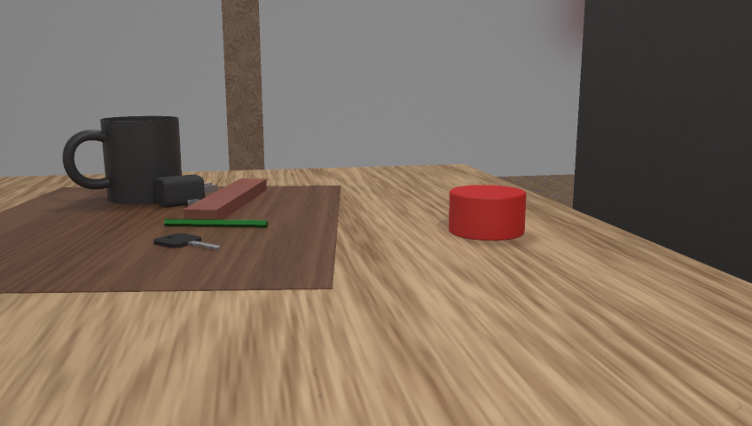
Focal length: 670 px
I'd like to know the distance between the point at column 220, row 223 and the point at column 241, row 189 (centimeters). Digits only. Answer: 11.1
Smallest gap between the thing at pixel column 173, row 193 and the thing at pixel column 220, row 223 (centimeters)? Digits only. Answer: 7.2
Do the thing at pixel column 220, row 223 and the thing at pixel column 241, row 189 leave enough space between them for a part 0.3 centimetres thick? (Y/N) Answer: Y
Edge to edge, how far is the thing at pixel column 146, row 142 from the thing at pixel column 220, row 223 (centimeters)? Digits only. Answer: 10.0
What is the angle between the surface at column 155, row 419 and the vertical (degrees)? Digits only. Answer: 90
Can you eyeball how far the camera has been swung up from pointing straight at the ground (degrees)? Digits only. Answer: 78
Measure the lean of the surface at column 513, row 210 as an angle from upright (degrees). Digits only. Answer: 0
